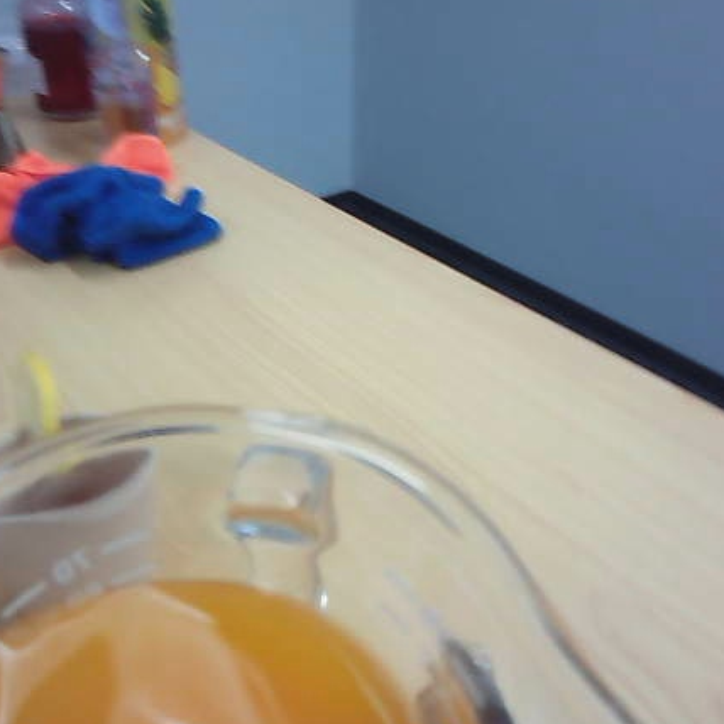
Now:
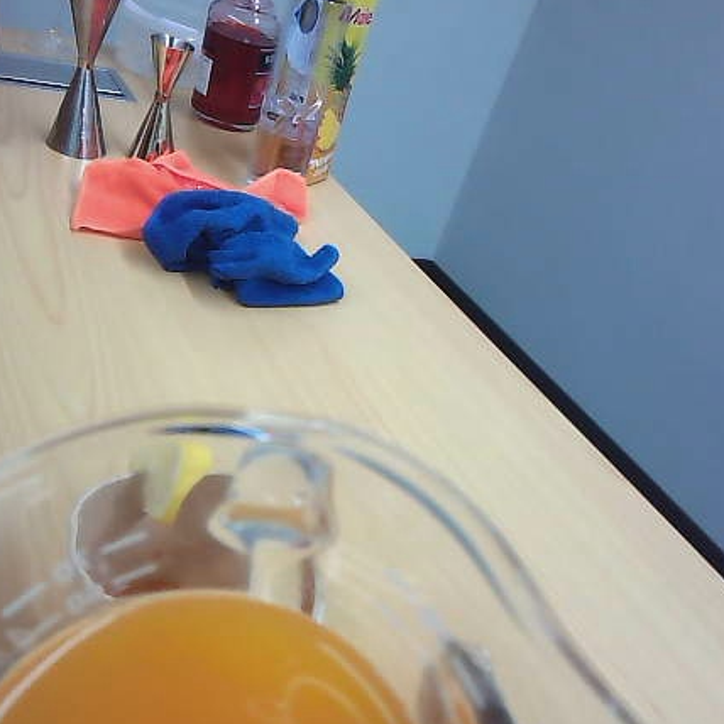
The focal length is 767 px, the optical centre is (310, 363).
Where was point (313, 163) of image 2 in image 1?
[164, 121]
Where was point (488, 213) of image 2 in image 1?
[383, 123]
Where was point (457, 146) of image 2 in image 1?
[332, 68]
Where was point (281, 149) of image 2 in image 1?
[125, 118]
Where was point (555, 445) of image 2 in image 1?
[447, 295]
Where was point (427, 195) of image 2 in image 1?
[321, 126]
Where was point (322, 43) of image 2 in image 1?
[125, 3]
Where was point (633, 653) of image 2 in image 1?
[543, 440]
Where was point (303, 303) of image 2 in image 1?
[184, 250]
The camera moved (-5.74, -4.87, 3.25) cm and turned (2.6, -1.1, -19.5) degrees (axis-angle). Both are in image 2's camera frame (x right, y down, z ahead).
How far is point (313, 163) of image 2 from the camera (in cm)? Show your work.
Same point in image 1: (164, 121)
Lens distortion: small
With the camera's turn undone = (164, 121) rotated by (-2.6, 1.1, 19.5) degrees = (263, 127)
Parallax in x = 263 − 313 = -50 px
Pixels from centre = 263 − 310 = -47 px
Depth = (focal length × move right − pixels from centre × move ahead) ÷ parallax = (767 × (-5.74) − (-47) × 3.25) ÷ (-50) = (-4402.58 − (-152.75)) ÷ (-50) = -4249.83 ÷ (-50) = 85.0 cm
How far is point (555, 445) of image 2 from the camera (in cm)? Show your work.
Same point in image 1: (447, 295)
Lens distortion: small
With the camera's turn undone = (447, 295) rotated by (-2.6, 1.1, 19.5) degrees = (471, 381)
Parallax in x = 471 − 555 = -84 px
Pixels from centre = 471 − 310 = 161 px
Depth = (focal length × move right − pixels from centre × move ahead) ÷ parallax = (767 × (-5.74) − 161 × 3.25) ÷ (-84) = (-4402.58 − 523.25) ÷ (-84) = -4925.83 ÷ (-84) = 58.6 cm
